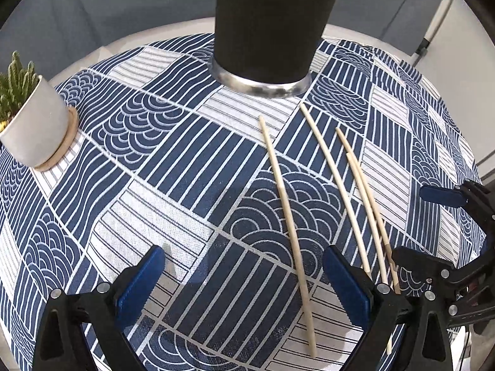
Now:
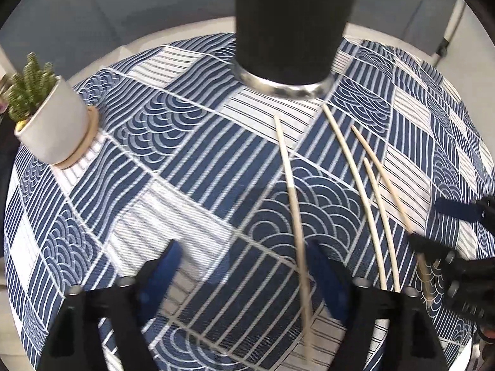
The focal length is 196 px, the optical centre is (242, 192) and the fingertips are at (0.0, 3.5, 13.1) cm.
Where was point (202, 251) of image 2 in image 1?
[183, 251]
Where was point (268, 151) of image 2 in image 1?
[247, 149]
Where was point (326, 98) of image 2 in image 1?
[304, 96]
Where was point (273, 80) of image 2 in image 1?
[252, 79]
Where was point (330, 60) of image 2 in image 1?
[309, 60]
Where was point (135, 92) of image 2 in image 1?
[114, 92]
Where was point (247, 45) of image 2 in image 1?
[226, 44]
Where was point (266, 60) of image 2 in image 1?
[245, 59]
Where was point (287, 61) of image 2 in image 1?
[266, 61]
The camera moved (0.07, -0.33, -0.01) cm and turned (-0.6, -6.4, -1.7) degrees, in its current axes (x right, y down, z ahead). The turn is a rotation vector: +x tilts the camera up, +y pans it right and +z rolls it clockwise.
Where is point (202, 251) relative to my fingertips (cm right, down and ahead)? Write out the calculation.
In image 1: (183, 251)
Lens distortion: small
Corrected for the turn = (183, 251) rotated by (0.6, 6.4, 1.7) degrees = (205, 246)
Parallax in y = 246 − 251 = -5 px, too small to triangulate
Depth ≈ 12.0 cm
Right of the camera ≈ -2.6 cm
Down from the camera ≈ 3.8 cm
Offset = (right, down, depth) − fingertips = (-2.6, 3.8, 12.0) − (0.0, 3.5, 13.1) = (-2.6, 0.3, -1.1) cm
Between the fingers? maybe
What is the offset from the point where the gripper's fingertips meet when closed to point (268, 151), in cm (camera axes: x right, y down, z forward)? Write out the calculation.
In image 1: (247, 149)
Lens distortion: small
Corrected for the turn = (247, 149) rotated by (0.6, 6.4, 1.7) degrees = (270, 147)
Parallax in y = 147 − 151 = -4 px, too small to triangulate
Depth ≈ 14.5 cm
Right of the camera = (x − centre x) × depth / focal length = (268 − 242) × 14.5 / 196 = 1.9 cm
Down from the camera = (y − centre y) × depth / focal length = (151 − 192) × 14.5 / 196 = -3.0 cm
Offset = (right, down, depth) − fingertips = (1.9, -3.0, 14.5) − (0.0, 3.5, 13.1) = (1.9, -6.5, 1.4) cm
Between the fingers? no
